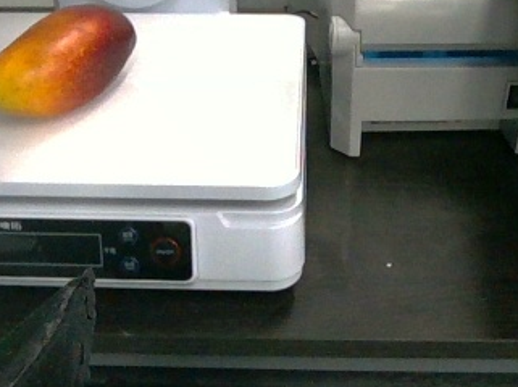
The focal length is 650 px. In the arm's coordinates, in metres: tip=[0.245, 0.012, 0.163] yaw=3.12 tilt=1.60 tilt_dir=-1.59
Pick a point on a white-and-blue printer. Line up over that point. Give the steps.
White-and-blue printer: at (434, 29)
Where the gripper would land: below the picture
Offset right in the picture ≈ 0.095 m
Offset up in the picture ≈ 0.394 m
Picture right, in the arm's axes = (cos(yaw), sin(yaw)) = (cos(3.12), sin(3.12)) = (-1.000, 0.022)
Picture up, in the arm's axes = (-sin(yaw), cos(yaw)) = (-0.022, -1.000)
Move = offset right × picture right + offset up × picture up = 0.095 × (-1.000, 0.022) + 0.394 × (-0.022, -1.000) = (-0.104, -0.392) m
New position = tip + move = (0.245, 0.012) + (-0.104, -0.392) = (0.141, -0.380) m
Length of the move = √((-0.104)² + (-0.392)²) = 0.406 m
Already lined up (within 0.02 m)? 0.406 ≥ 0.02, so no
